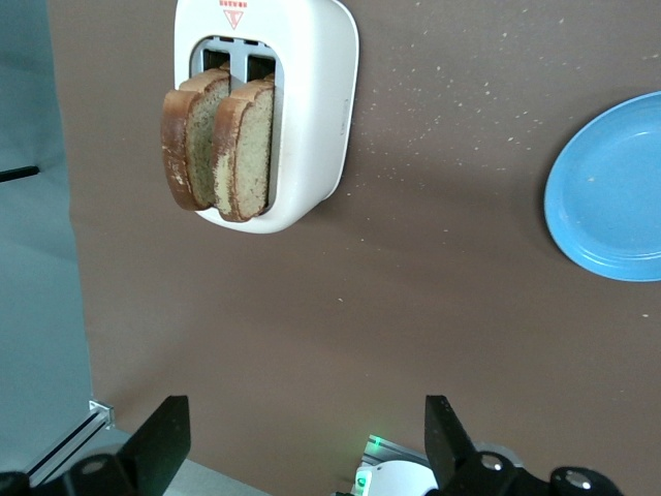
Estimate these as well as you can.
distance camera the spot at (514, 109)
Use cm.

42.9

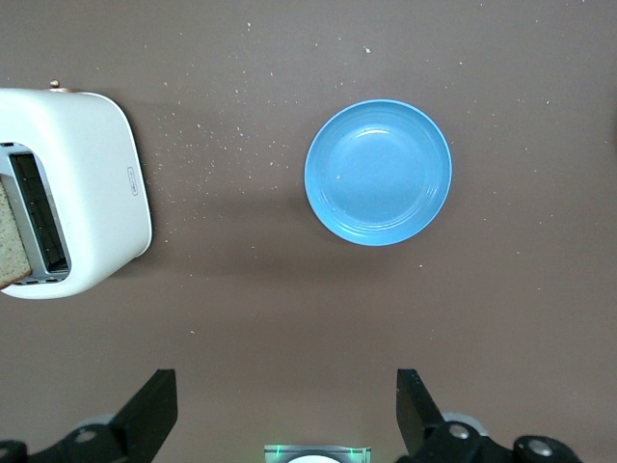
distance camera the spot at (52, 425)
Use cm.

67.5

